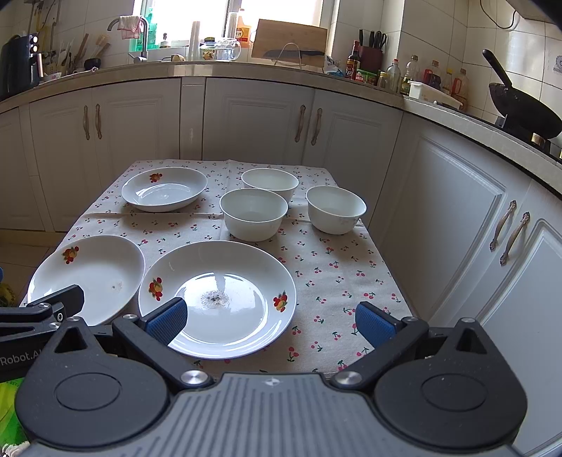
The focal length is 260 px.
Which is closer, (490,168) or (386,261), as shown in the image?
(490,168)

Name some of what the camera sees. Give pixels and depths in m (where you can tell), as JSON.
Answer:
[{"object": "black wok", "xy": [523, 102]}, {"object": "back bowl", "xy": [269, 181], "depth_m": 0.541}]

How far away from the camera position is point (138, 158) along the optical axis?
882mm

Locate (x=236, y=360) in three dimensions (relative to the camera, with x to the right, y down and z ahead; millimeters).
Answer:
(-37, 123, 247)

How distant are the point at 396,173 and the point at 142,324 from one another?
1070 millimetres

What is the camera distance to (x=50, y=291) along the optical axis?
262 mm

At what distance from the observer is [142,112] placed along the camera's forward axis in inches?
30.71

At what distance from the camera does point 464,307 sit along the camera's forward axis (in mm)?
562

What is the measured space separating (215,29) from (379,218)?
1.309m

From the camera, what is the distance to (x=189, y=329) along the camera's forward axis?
10.51 inches

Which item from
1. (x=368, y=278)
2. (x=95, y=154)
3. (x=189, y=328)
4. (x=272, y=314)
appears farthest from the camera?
(x=95, y=154)

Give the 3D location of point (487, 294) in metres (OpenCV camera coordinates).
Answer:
(0.540, 0.133, 0.484)

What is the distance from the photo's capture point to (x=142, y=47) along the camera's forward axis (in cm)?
88.5

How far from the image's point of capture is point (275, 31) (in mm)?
981

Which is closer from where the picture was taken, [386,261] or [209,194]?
[209,194]

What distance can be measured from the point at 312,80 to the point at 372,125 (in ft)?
0.995

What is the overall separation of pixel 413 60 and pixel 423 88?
26.8 centimetres

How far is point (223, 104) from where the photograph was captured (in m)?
0.808
